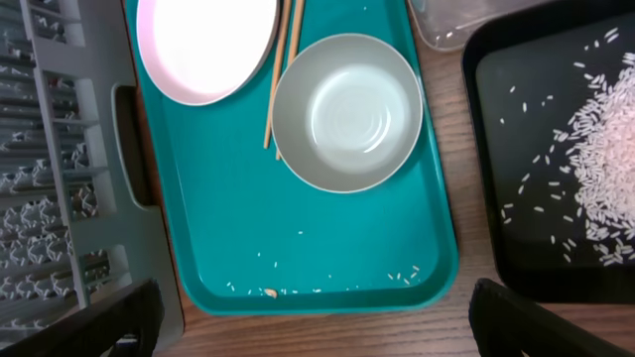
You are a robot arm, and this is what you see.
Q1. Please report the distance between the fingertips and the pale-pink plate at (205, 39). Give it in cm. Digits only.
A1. 33.4

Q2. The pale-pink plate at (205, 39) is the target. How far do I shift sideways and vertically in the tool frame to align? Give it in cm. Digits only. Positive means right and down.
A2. -12.0, -6.3

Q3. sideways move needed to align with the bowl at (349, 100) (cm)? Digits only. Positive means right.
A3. 2.9

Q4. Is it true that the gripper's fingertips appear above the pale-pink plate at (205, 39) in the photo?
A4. no

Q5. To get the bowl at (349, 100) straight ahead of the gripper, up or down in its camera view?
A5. up

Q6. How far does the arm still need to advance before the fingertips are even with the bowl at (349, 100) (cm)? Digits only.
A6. 21.4

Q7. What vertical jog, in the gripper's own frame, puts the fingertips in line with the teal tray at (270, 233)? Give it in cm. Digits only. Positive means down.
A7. 12.0

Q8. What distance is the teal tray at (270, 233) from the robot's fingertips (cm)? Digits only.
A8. 24.3

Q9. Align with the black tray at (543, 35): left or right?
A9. right

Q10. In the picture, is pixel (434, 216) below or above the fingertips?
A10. above

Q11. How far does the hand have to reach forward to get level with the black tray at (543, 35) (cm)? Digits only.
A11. 17.4

